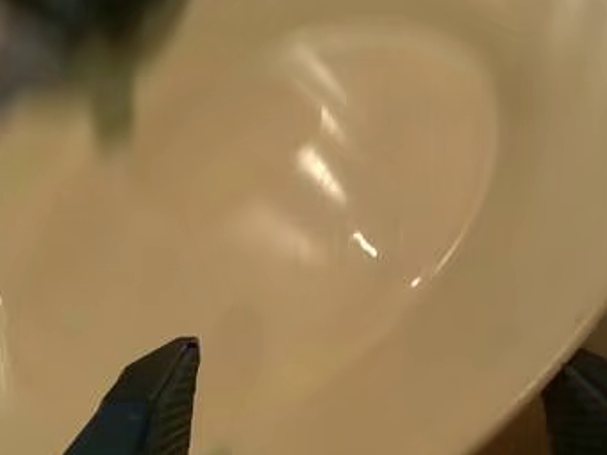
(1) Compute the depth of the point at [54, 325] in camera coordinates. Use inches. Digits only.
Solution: 7
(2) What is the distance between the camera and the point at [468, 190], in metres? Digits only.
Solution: 0.14
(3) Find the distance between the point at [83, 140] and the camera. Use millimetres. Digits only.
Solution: 204
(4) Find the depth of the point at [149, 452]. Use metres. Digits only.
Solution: 0.08
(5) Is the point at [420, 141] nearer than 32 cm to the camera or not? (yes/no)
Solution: yes
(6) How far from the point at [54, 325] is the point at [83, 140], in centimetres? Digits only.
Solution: 5
